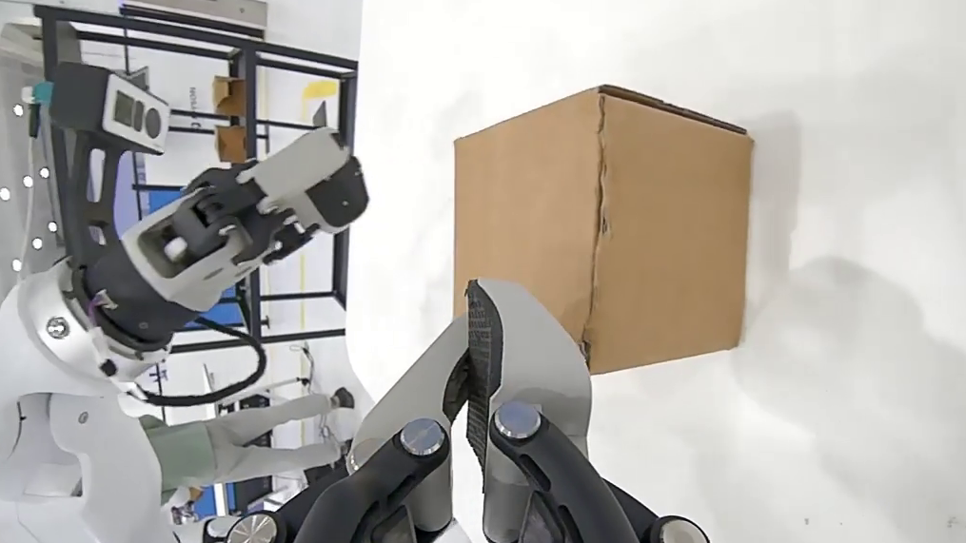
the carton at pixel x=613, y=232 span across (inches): 4
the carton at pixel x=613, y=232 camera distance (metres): 0.13
